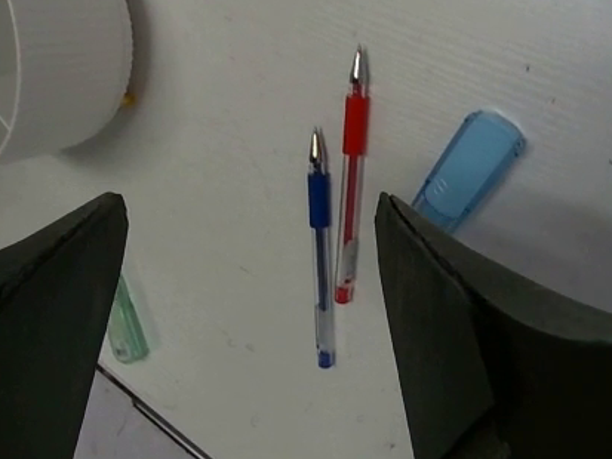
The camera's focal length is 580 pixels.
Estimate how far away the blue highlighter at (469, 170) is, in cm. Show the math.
Actual size ≈ 2.6 cm
Endpoints: (444, 152), (493, 188)
Apparent size = √((493 − 444)² + (188 − 152)²) = 61 px
Distance = focal length × actual size / apparent size = 580 × 2.6 / 61 = 24.7 cm
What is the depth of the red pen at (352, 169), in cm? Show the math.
Actual size ≈ 13.7 cm
Endpoints: (343, 303), (361, 47)
Apparent size = √((361 − 343)² + (303 − 47)²) = 257 px
Distance = focal length × actual size / apparent size = 580 × 13.7 / 257 = 30.9 cm
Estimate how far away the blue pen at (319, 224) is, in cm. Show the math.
Actual size ≈ 13.7 cm
Endpoints: (317, 129), (324, 367)
Apparent size = √((324 − 317)² + (367 − 129)²) = 238 px
Distance = focal length × actual size / apparent size = 580 × 13.7 / 238 = 33.4 cm
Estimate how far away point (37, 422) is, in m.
0.095
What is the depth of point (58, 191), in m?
0.447
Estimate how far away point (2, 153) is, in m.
0.309
